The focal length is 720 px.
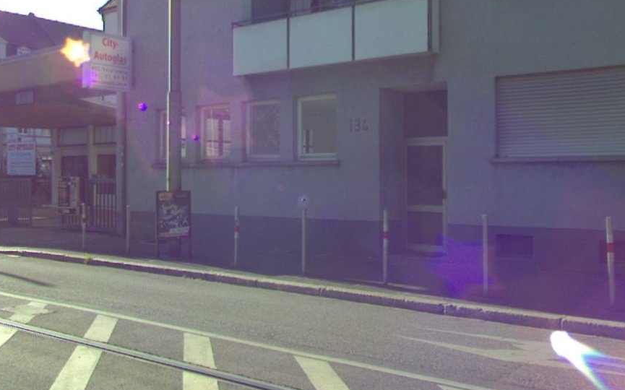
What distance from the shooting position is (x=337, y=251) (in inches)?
550

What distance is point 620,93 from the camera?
36.4 ft

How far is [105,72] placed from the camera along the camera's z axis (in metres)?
16.7

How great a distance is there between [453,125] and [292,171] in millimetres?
3263

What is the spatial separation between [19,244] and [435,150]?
33.3 feet

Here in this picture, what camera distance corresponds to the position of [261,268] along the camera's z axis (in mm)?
12044

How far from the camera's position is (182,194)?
13.6 metres

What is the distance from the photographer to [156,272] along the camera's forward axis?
12.4 meters

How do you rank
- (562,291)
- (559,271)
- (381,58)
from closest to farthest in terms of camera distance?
1. (562,291)
2. (559,271)
3. (381,58)

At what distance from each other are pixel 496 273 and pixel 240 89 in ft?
22.4

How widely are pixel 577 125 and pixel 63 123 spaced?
89.8ft

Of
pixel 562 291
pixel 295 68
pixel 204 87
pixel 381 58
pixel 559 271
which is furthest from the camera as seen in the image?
pixel 204 87

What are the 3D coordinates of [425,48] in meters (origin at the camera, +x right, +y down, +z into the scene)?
(1.90, -2.43, 12.35)

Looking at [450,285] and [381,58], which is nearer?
[450,285]

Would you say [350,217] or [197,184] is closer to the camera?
[350,217]

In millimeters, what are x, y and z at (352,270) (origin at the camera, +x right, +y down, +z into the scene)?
(621, 1161, 11670)

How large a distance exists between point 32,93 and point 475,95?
14.6m

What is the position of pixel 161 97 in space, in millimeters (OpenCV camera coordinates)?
(-3611, -2270, 16827)

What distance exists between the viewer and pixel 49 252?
15.0 metres

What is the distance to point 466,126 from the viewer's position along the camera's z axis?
40.7 feet

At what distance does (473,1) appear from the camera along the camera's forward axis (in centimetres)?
1225

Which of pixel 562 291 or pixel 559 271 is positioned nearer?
pixel 562 291

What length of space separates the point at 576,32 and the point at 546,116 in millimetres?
1329
